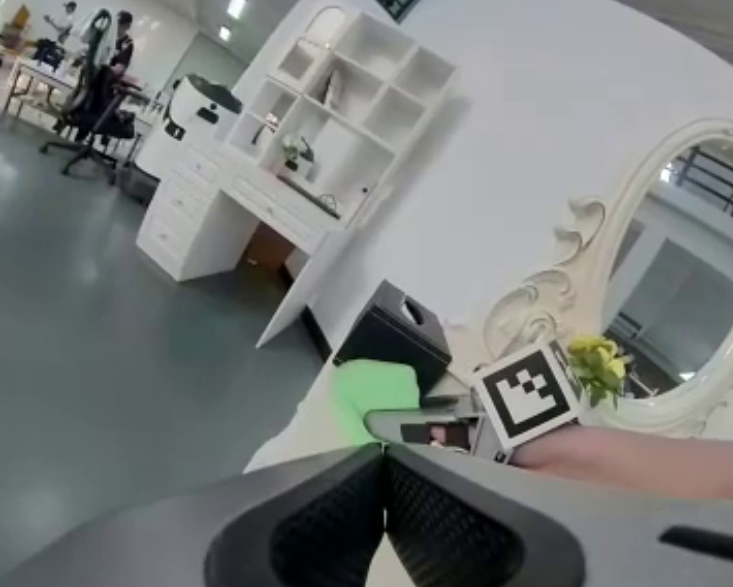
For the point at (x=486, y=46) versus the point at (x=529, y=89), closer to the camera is the point at (x=529, y=89).
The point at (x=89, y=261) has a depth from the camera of 4 feet.
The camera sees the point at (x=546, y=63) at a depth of 5 feet.
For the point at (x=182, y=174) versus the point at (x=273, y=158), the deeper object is the point at (x=273, y=158).
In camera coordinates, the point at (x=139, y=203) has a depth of 7 feet.
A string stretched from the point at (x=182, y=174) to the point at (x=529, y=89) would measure 6 feet.
